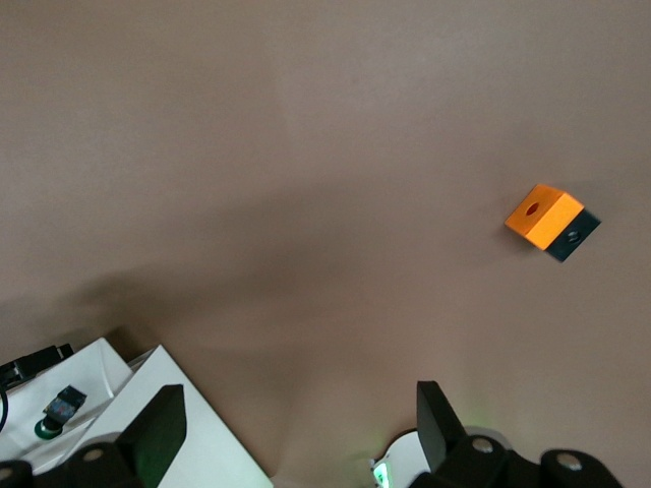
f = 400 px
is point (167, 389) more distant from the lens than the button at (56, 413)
no
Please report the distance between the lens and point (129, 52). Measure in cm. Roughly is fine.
Point (129, 52) sits about 53 cm away.
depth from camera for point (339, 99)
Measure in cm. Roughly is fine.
That's 54 cm.
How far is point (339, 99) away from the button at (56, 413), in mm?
It comes to 572 mm.
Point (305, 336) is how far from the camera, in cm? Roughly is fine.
Depth: 65 cm.
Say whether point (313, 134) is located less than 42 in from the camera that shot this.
yes
